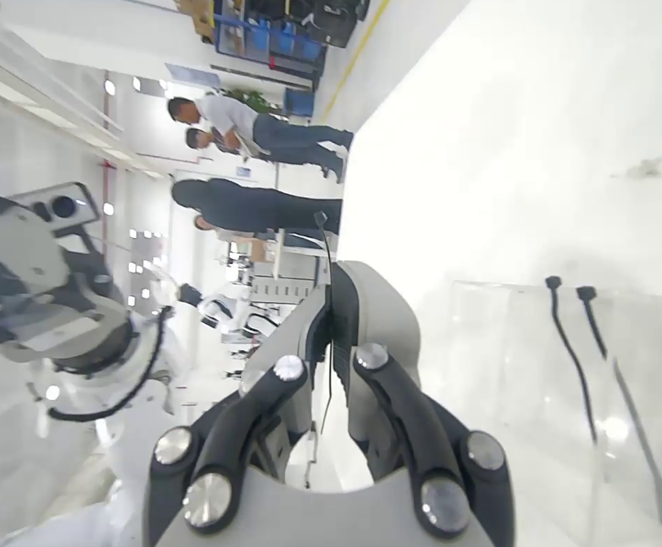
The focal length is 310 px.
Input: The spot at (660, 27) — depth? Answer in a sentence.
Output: Its depth is about 0.14 meters.
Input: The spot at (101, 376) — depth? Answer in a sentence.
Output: Its depth is about 0.27 meters.
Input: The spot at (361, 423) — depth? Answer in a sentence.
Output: Its depth is about 0.09 meters.
